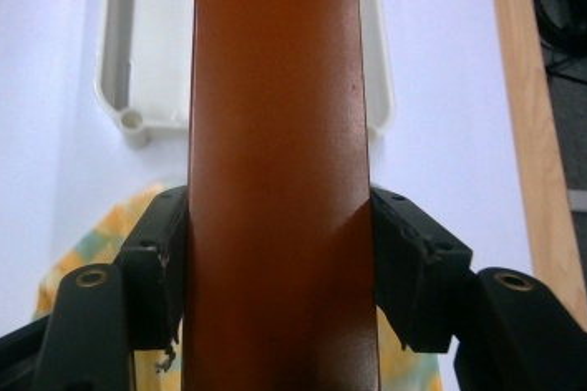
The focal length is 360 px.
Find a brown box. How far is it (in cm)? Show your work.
Position in the image: (281, 189)
Endpoints: (189, 198), (368, 198)
Size in the image = 368 − 189 = 179 px
Physical size ≈ 4.0 cm
Depth = focal length × physical size / size in the image = 360 × 4.0 / 179 = 8.0 cm
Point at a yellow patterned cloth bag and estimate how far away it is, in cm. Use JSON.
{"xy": [85, 249], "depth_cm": 22.7}
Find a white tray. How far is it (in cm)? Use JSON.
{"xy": [133, 116], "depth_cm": 21.9}
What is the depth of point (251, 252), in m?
0.076
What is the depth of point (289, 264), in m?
0.077
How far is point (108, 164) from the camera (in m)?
0.248
